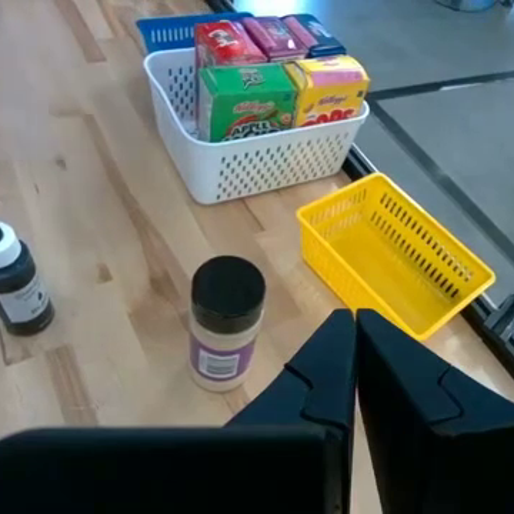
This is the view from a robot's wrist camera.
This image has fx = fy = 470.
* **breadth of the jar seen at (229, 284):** 4.2 cm.
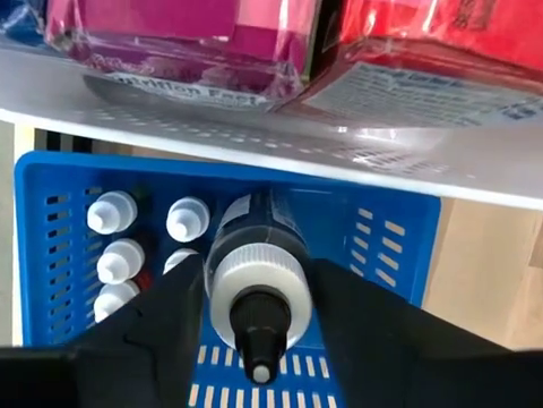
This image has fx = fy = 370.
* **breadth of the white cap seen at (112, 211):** 2.1 cm.
